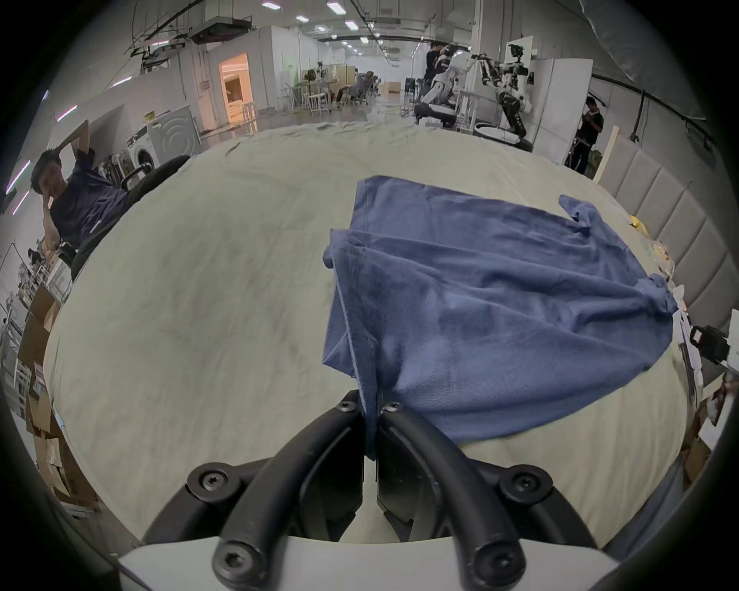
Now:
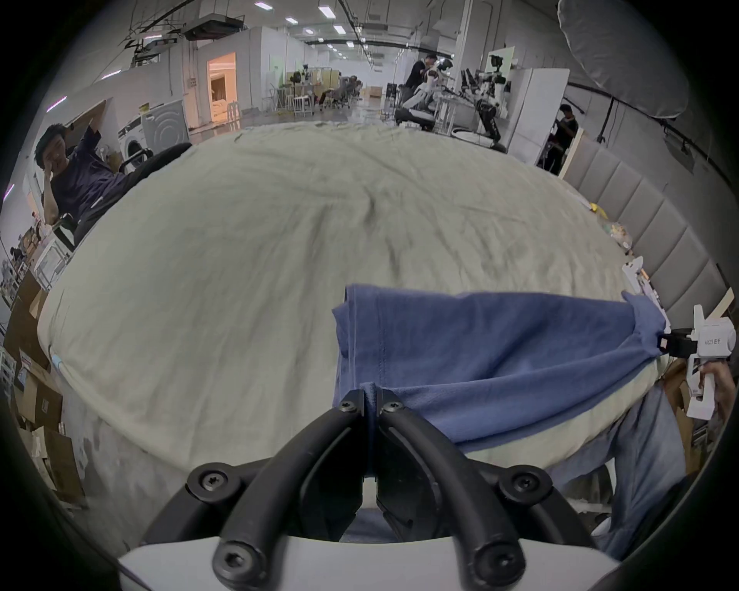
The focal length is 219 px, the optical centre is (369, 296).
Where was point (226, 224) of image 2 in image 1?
[178, 300]
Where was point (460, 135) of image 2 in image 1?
[484, 131]
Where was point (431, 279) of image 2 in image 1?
hidden
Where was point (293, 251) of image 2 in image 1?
[240, 369]
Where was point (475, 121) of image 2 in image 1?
[498, 115]
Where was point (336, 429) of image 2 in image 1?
on the gripper
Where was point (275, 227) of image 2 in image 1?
[224, 316]
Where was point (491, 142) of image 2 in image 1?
[516, 138]
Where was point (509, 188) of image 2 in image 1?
[553, 208]
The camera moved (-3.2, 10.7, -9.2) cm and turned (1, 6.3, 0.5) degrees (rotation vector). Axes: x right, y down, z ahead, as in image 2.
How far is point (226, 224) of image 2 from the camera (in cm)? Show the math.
Same point in image 1: (178, 300)
Lens distortion: too large to triangulate
Depth ≈ 24.6 cm
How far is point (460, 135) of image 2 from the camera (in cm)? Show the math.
Same point in image 1: (484, 131)
Lens distortion: too large to triangulate
Depth ≈ 205.8 cm
